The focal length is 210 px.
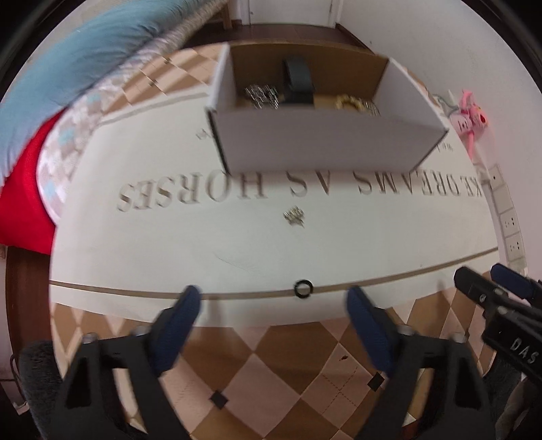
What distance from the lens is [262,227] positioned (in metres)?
0.154

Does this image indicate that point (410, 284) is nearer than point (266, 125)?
No

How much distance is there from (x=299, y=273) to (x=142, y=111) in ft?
0.895

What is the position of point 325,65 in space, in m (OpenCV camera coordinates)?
(0.057, -0.175, 0.164)

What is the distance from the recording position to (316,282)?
0.462 ft

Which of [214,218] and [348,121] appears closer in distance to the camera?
[348,121]

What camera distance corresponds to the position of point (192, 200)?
0.527 feet

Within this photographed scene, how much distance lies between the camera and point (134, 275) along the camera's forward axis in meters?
0.140

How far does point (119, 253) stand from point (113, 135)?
0.554ft

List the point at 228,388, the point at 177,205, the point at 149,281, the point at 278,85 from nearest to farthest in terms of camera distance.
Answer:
the point at 228,388, the point at 149,281, the point at 177,205, the point at 278,85

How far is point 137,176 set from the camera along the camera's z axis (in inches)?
6.67

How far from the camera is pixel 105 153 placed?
18.2cm

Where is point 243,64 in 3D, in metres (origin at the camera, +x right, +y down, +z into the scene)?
(-0.029, -0.169, 0.161)

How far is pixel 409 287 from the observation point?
5.45 inches

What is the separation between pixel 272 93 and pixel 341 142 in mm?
119

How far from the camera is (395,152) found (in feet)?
0.456
